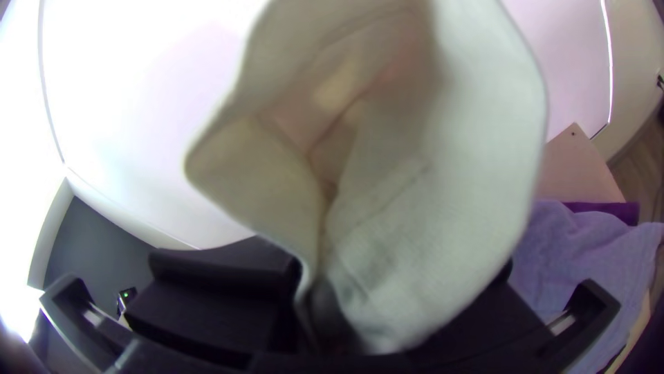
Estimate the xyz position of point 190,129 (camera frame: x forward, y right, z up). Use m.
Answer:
(0.490, -0.337, 0.069)

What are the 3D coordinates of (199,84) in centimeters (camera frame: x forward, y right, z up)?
(40.4, -26.5, 14.7)

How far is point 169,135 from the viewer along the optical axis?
50.4 cm

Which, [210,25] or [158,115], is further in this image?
[158,115]

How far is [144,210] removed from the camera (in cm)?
85.3

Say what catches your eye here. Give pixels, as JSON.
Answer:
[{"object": "cloth", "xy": [443, 173]}]

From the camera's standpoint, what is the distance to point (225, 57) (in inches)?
14.35

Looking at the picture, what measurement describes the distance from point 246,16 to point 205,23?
7.9 cm

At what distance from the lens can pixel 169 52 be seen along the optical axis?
0.35 meters

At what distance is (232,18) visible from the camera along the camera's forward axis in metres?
0.32

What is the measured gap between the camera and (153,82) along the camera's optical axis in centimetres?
39.3

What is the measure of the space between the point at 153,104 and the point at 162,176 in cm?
30.9

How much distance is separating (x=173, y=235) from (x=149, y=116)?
0.86 m

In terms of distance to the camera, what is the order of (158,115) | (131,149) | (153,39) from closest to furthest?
1. (153,39)
2. (158,115)
3. (131,149)

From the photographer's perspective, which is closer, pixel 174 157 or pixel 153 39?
pixel 153 39

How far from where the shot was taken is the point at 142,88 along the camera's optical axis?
1.311 ft

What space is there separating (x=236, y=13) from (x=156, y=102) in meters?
0.30

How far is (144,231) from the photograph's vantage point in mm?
1085
